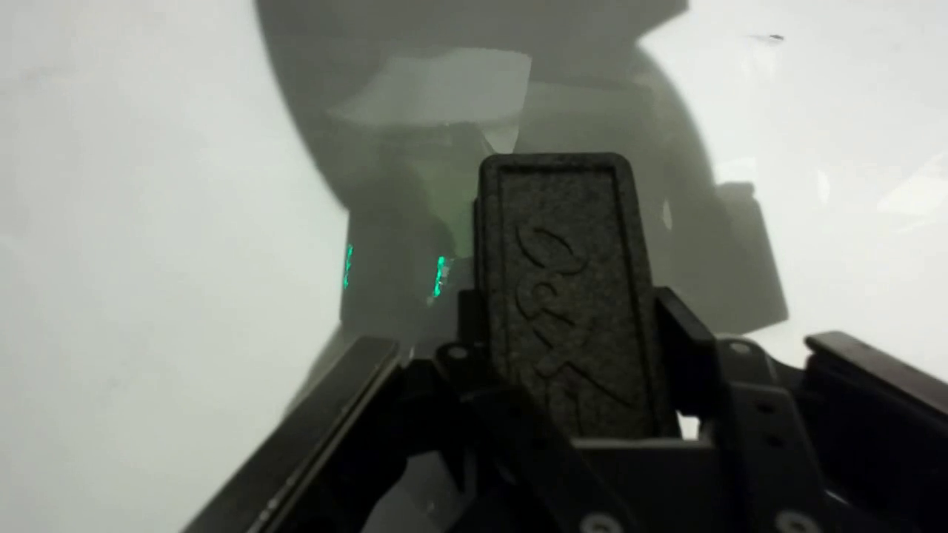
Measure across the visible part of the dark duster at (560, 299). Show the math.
Real size: about 4.9 cm
Opposite edges: (485, 312), (651, 284)
Size in the image = sqrt((651 - 485)^2 + (312 - 284)^2) = 168 px
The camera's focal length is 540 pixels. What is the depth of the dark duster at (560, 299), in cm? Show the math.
Depth = focal length * real size / size in the image = 540 * 4.9 / 168 = 15.8 cm
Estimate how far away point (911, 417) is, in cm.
10.1
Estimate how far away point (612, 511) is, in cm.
7.1
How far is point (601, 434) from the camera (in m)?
0.140
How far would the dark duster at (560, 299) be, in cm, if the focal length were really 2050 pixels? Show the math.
Depth = focal length * real size / size in the image = 2050 * 4.9 / 168 = 59.8 cm
